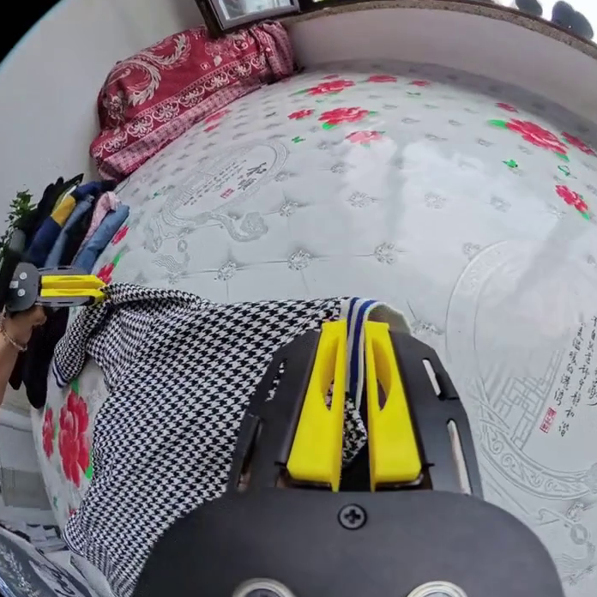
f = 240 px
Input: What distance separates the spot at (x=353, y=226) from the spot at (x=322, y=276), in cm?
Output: ~8.8 cm
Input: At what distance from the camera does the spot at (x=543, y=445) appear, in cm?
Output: ~11.8 cm
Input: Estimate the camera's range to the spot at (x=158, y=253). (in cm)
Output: ~44.4 cm
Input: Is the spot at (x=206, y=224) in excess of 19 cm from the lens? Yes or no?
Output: yes
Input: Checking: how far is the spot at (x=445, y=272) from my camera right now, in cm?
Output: ~24.2 cm
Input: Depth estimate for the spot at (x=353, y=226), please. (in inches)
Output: ~12.4 in
